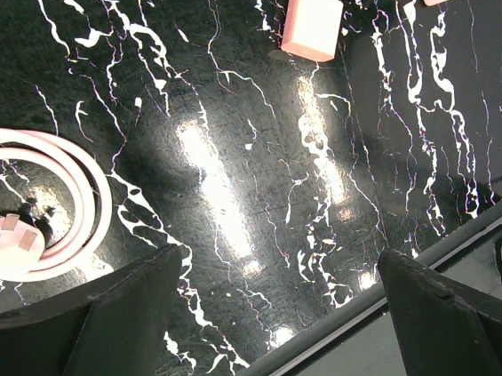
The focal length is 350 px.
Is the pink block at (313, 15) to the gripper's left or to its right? Easy: right.
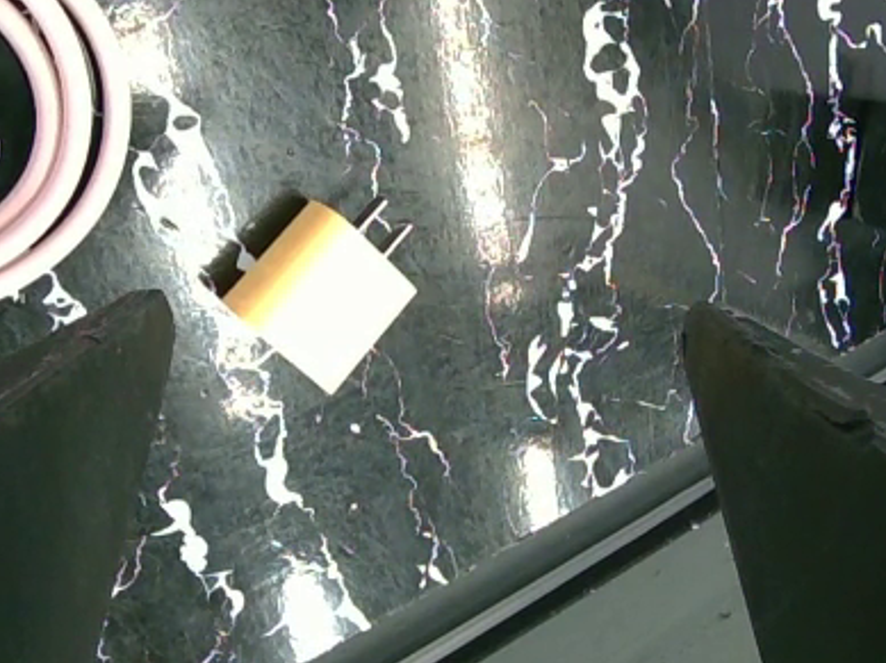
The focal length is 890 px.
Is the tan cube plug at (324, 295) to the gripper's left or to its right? Easy: left.
